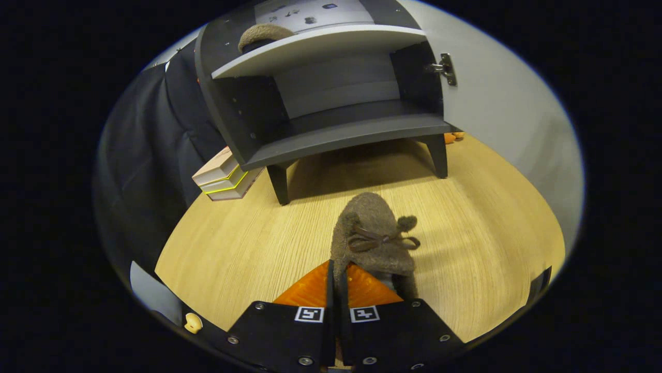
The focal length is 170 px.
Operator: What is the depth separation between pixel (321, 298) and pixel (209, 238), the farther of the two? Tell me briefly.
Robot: Roughly 23.1 cm.
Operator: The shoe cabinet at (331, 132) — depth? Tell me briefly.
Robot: Somewhere near 24.6 cm.
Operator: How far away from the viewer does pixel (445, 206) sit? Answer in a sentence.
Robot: The depth is 22.0 cm.
